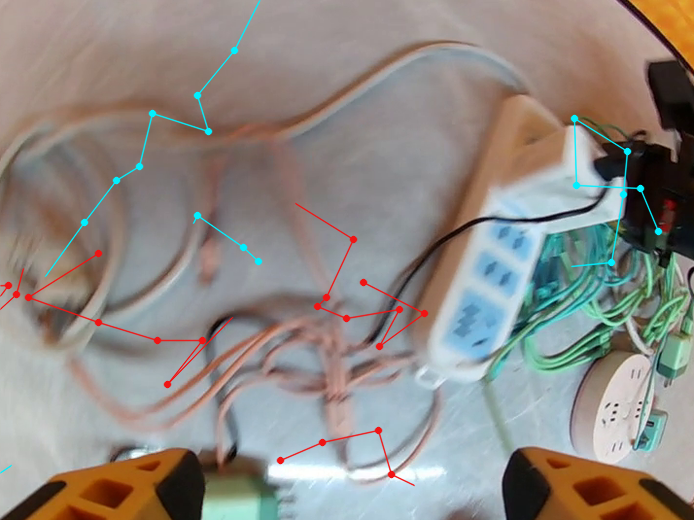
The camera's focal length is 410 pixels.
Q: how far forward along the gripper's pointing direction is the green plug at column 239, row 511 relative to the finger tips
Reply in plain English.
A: 4.0 cm forward.
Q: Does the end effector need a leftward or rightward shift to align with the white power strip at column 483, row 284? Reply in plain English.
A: The answer is right.
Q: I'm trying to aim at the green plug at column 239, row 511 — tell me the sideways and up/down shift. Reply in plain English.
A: Approximately 5.5 cm left and 10.6 cm down.
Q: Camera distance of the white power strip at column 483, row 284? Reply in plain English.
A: About 21.8 cm.
